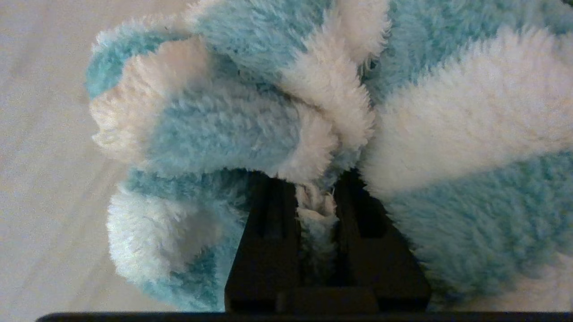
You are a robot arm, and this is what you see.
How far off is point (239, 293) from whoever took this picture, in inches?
2.5 in.
